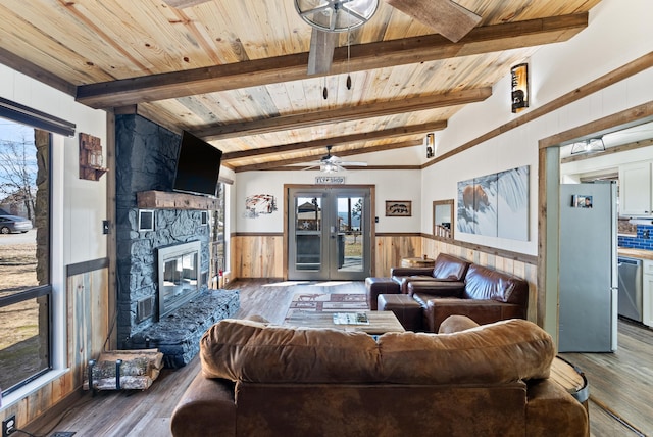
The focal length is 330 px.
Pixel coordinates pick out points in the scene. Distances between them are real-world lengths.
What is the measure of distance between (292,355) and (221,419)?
14.6 inches

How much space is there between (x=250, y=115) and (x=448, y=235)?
3.74 metres

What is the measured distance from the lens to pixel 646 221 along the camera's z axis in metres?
4.39

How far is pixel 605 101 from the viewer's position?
242 centimetres

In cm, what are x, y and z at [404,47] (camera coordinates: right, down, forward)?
(60, -132, 254)

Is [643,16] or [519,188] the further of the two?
[519,188]

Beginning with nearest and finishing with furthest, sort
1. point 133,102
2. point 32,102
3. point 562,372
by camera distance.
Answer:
point 562,372, point 32,102, point 133,102

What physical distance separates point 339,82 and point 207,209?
7.57 feet

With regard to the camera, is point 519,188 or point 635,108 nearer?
point 635,108

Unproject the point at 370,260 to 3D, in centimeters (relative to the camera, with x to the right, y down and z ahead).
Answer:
(97, 92, 714)

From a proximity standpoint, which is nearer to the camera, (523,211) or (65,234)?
(65,234)

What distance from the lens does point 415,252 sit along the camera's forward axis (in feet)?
23.3

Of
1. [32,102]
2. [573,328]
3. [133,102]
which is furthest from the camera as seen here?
[573,328]

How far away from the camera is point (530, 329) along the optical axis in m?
1.46

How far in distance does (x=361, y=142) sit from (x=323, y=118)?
228cm

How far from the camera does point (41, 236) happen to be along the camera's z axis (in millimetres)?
2412

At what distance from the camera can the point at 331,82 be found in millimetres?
3316

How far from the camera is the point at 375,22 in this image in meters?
2.29

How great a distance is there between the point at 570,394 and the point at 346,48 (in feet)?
8.41

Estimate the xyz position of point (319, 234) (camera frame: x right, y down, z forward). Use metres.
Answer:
(-0.14, 0.34, 7.11)

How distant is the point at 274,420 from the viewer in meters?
1.34

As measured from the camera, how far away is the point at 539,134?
3186 mm

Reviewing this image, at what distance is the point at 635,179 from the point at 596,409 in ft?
11.6
